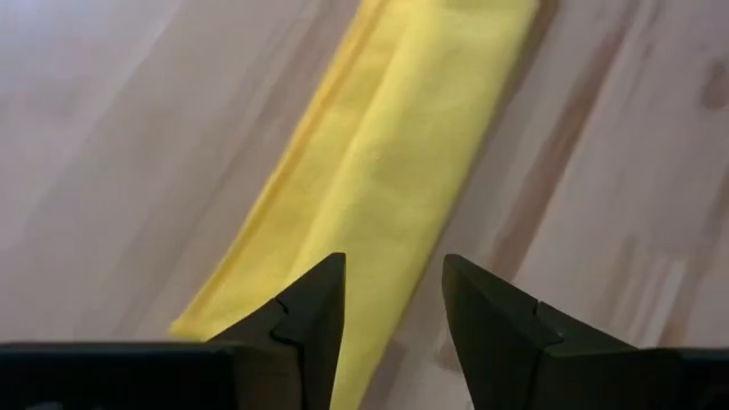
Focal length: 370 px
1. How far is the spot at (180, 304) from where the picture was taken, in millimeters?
I'd say 182mm.
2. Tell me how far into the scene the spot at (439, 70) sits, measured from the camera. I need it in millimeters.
Close to 201mm.
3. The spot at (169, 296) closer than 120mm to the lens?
No
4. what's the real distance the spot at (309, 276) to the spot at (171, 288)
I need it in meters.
Approximately 0.128m.
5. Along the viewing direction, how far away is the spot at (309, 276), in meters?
0.088m, roughly.
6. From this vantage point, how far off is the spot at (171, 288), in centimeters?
It's about 18.2cm away.
